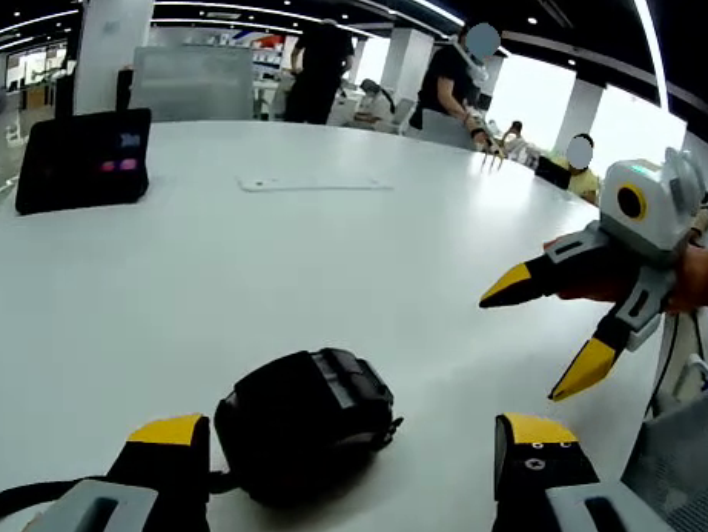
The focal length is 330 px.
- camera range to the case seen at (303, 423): 11 cm.
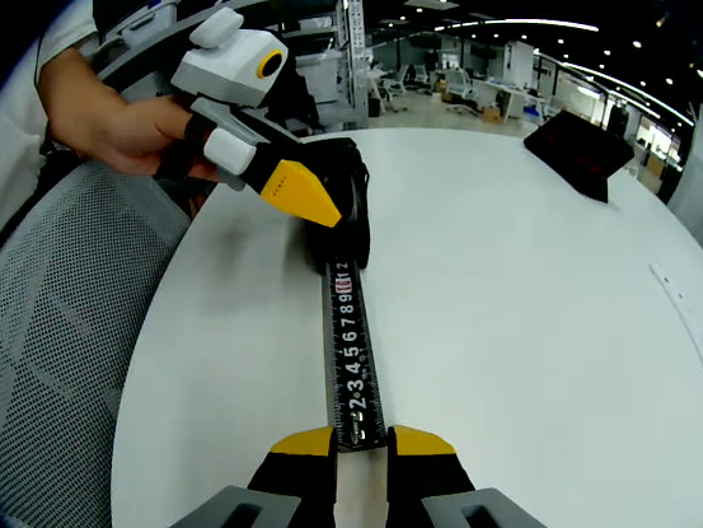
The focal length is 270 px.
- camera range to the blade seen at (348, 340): 15 cm.
